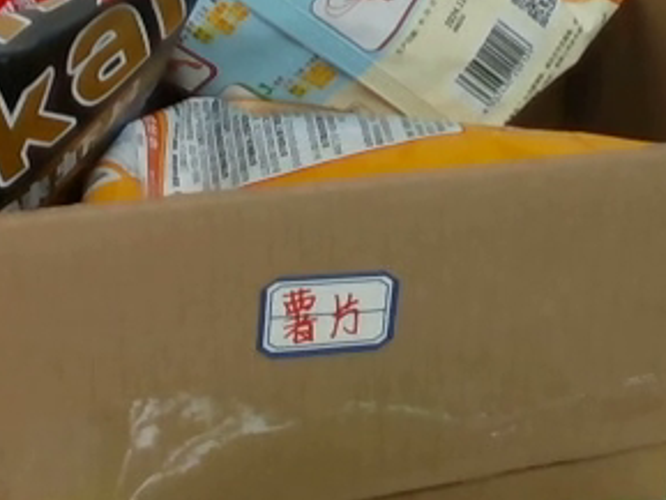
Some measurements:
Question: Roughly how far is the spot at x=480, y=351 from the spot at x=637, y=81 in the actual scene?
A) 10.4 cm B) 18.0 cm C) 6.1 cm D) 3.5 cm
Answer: B) 18.0 cm

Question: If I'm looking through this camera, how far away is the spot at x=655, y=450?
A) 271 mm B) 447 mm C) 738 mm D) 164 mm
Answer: B) 447 mm

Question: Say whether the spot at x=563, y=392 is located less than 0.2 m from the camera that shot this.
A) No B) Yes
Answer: A) No

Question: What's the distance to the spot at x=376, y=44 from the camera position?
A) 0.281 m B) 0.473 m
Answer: B) 0.473 m

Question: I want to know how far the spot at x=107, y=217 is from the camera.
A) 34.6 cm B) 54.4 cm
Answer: A) 34.6 cm

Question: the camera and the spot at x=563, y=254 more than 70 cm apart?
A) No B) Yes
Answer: A) No

